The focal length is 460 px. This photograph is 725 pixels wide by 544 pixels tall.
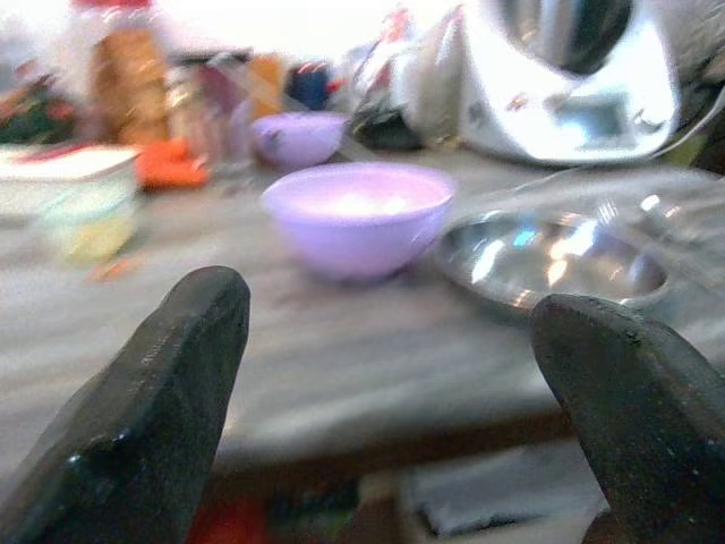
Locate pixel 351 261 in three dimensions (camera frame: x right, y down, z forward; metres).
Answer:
(-0.011, -0.008, 0.327)

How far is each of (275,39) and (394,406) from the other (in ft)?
2.48

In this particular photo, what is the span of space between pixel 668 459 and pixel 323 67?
80.9cm

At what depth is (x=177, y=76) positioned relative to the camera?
0.69 meters

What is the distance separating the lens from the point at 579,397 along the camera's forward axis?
88 mm

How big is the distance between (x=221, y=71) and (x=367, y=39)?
1.433ft

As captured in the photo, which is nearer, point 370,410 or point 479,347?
point 370,410

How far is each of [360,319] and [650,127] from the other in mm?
591

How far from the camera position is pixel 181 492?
0.229ft

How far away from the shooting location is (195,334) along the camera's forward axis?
7.2 cm

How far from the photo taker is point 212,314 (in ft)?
0.26

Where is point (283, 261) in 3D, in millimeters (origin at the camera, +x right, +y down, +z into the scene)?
(-71, -9, 392)

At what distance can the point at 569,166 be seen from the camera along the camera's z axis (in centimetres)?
65.5

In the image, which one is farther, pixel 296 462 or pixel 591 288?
pixel 591 288

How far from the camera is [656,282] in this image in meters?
0.30

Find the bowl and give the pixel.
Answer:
[357,217]

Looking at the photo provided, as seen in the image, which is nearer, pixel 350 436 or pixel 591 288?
pixel 350 436

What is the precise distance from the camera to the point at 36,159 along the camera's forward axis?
49.2 centimetres
